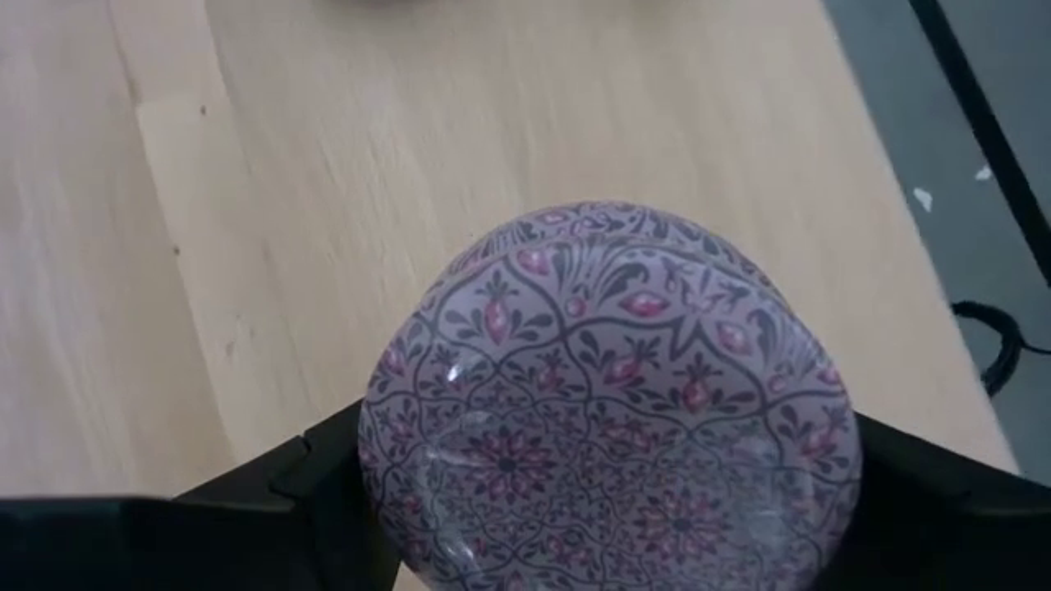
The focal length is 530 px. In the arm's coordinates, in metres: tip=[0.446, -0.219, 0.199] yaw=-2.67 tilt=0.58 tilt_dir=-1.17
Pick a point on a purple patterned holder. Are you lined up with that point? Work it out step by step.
Purple patterned holder: pixel (608, 394)
Going straight down, the gripper lands at: (582, 389)
Error right in the picture ≈ -0.004 m
Error up in the picture ≈ -0.003 m
Picture right, in the arm's axes = (cos(yaw), sin(yaw)) = (cos(-2.67), sin(-2.67)) = (-0.891, -0.454)
Picture up, in the arm's axes = (-sin(yaw), cos(yaw)) = (0.454, -0.891)
Move = error right · picture right + error up · picture up = -0.004 · (-0.891, -0.454) + (-0.003) · (0.454, -0.891) = (0.002, 0.004) m
New position = tip + move = (0.446, -0.219) + (0.002, 0.004) = (0.448, -0.215) m
Distance to move = √(0.002² + 0.004²) = 0.004 m
Lined up (within 0.02 m)? 0.004 < 0.02, so yes
